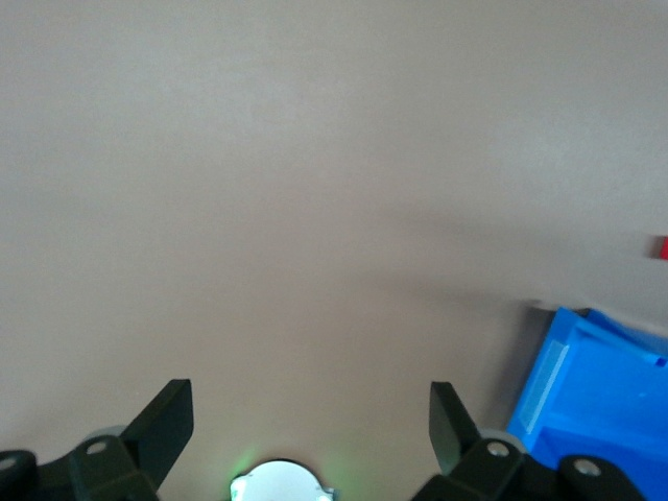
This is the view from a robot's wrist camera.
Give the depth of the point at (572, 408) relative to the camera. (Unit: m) Looks like 0.657m.
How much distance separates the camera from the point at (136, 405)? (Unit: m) 0.722m or so.
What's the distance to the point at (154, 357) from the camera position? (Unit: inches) 27.4in.
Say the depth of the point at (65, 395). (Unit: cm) It's 72.7cm away.
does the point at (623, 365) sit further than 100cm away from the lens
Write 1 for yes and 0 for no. 0
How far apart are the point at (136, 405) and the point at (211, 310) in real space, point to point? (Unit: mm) Estimated: 241mm.
